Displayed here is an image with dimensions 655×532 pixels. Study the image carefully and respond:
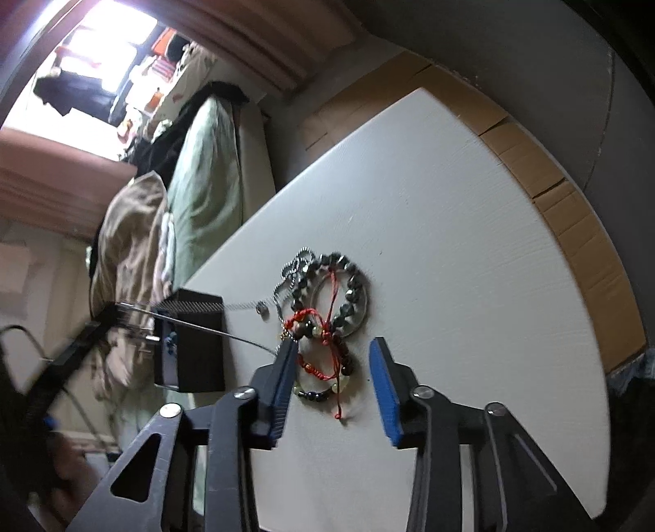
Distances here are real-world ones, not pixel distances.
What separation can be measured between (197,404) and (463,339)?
0.332 m

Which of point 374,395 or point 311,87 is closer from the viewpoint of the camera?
point 374,395

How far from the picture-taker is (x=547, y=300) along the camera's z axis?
0.314ft

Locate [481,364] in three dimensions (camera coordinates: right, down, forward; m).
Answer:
(0.081, 0.045, 0.114)

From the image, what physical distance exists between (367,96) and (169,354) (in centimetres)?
107.4

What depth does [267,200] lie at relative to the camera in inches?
30.23

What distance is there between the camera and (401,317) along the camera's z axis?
0.492 feet

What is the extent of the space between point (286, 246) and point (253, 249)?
54mm

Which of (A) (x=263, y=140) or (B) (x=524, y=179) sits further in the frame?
(A) (x=263, y=140)

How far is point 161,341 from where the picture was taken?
28.4 cm

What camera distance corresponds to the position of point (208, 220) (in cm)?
52.0

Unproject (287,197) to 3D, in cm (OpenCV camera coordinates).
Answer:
(-4.4, -8.5, 24.4)

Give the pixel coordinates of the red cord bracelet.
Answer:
[324,356]

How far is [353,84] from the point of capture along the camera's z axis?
88.9cm

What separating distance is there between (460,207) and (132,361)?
0.571m

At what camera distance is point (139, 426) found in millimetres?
510

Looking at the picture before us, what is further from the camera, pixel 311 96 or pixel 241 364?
pixel 311 96

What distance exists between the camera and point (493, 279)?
118mm
